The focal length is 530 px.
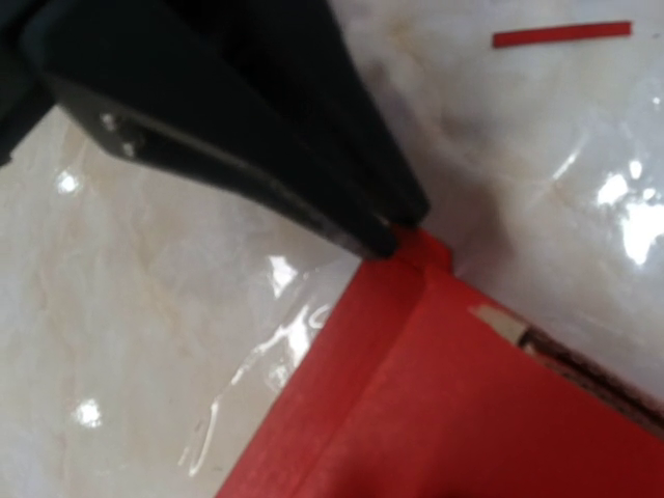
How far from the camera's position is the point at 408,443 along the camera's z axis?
0.10 m

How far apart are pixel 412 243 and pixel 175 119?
0.06 m

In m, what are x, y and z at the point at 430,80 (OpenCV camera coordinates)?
(0.028, -0.046, 0.138)

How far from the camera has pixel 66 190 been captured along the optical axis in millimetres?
205

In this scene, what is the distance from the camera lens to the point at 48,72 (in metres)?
0.07

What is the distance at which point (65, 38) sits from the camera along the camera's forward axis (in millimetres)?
74

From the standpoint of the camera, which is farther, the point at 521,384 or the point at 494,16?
the point at 494,16

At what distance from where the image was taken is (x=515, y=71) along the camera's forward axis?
0.13 meters

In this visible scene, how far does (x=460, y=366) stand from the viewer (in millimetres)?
96

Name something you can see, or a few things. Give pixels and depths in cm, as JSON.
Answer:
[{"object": "box", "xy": [467, 416], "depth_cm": 9.3}]

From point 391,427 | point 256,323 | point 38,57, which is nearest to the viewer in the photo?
point 38,57

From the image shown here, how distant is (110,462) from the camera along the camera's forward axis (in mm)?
167

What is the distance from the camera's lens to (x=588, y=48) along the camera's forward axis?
0.12 m

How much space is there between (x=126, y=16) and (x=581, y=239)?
0.337 feet

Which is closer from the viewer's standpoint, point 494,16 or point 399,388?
point 399,388

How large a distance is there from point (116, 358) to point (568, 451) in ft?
0.48

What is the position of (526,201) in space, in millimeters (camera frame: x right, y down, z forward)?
(47, -11, 121)

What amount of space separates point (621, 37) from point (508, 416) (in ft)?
0.31
